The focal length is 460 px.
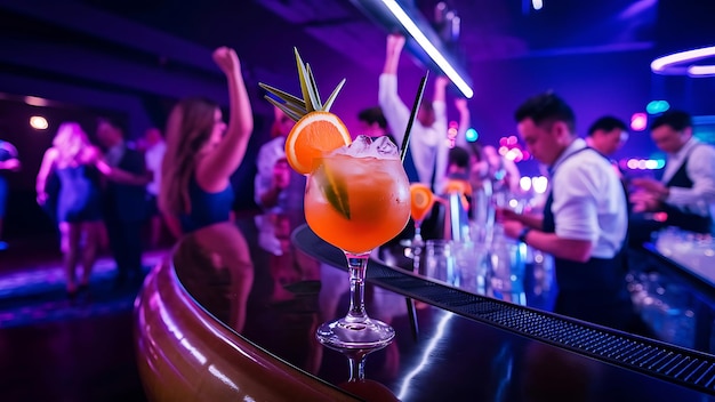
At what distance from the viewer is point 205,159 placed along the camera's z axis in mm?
4203

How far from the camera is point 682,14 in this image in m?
4.12

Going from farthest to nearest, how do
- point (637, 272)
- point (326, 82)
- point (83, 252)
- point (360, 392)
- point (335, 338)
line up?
point (326, 82), point (83, 252), point (637, 272), point (335, 338), point (360, 392)

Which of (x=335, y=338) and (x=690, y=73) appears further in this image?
(x=690, y=73)

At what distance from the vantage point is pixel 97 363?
324cm

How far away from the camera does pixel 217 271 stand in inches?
46.5

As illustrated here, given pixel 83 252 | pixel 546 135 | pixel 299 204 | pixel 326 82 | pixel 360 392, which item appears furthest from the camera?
pixel 326 82

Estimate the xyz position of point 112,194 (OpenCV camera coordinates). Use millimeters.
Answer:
(-2937, -75, 5520)

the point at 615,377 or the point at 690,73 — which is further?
the point at 690,73

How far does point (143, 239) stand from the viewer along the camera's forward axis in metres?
6.33

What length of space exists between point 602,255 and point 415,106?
1796 millimetres

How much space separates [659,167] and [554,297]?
6.79 meters

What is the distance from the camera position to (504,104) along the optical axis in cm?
834

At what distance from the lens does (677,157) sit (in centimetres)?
408

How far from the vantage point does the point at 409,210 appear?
31.6 inches

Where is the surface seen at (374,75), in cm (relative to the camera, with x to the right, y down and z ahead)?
(25, -189, 696)

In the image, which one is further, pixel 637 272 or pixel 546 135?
pixel 637 272

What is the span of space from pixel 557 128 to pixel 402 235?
108cm

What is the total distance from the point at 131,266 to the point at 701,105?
24.9 ft

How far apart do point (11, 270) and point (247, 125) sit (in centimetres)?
367

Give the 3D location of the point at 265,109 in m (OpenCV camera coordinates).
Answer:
(-1.45, -1.45, 7.25)

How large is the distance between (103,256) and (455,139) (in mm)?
6058

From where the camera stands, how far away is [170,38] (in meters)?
5.88
